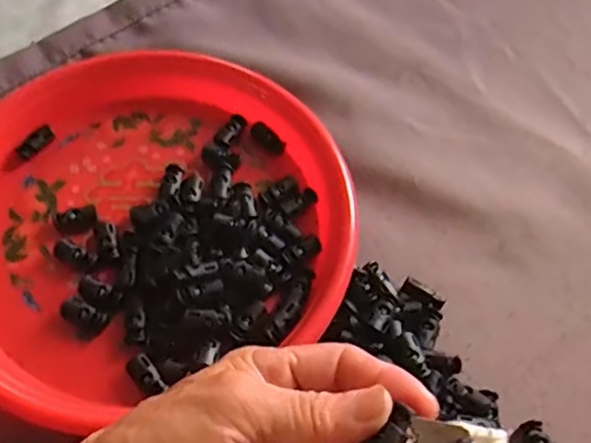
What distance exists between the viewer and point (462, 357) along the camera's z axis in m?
0.376

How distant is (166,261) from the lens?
36.9 cm

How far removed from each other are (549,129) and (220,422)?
14.03 inches

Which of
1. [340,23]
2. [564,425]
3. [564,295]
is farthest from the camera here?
[340,23]

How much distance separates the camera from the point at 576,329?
386mm

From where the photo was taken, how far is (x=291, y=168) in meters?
0.429

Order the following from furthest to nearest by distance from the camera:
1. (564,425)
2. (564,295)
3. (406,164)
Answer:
1. (406,164)
2. (564,295)
3. (564,425)

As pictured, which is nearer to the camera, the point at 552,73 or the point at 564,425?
the point at 564,425

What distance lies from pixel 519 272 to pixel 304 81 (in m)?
0.201

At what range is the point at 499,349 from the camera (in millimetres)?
380

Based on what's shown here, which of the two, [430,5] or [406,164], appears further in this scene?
[430,5]

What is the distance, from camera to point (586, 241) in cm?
41.2

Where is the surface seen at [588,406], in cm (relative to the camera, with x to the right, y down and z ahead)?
(17.1, 10.8, 36.4)

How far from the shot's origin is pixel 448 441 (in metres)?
0.201

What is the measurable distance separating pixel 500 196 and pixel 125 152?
10.20 inches

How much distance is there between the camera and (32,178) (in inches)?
16.48

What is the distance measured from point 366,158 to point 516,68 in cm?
15.3

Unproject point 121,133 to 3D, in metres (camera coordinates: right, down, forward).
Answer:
(-0.123, -0.062, 0.439)

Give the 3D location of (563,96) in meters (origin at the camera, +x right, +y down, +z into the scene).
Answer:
(0.204, -0.095, 0.476)

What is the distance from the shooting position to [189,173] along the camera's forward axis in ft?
1.370

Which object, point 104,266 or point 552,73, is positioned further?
point 552,73

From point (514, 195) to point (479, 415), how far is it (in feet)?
0.511
